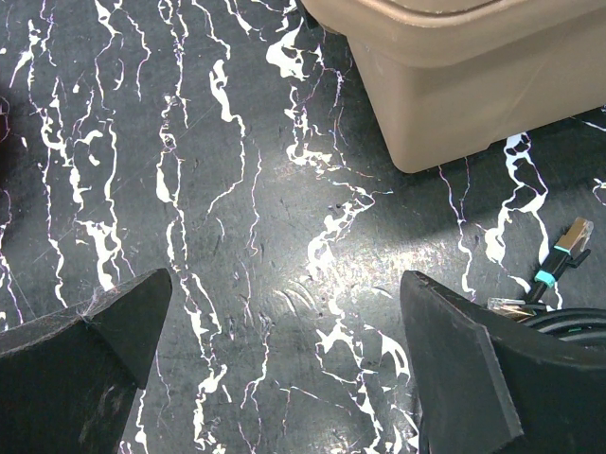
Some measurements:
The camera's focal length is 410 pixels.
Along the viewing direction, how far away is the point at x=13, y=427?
6.8 centimeters.
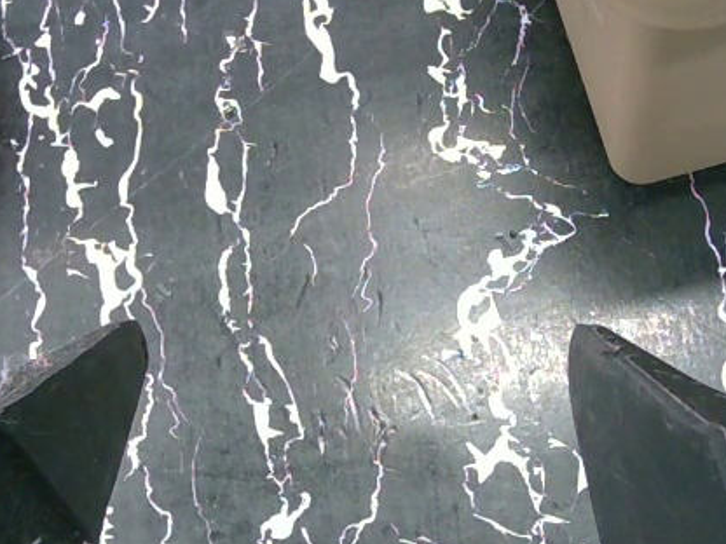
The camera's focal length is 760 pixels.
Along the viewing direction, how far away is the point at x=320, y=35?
33.1 centimeters.
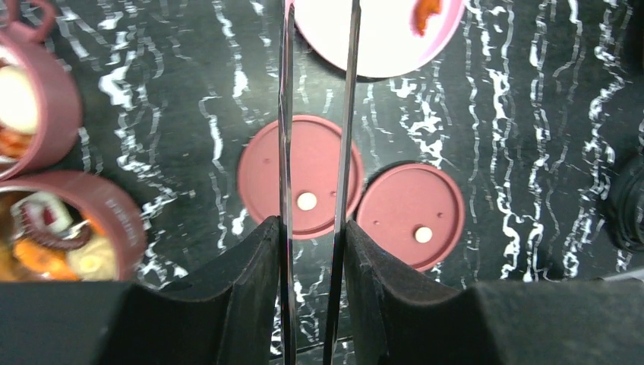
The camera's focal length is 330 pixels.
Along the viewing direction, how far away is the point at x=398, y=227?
42.5 centimeters.
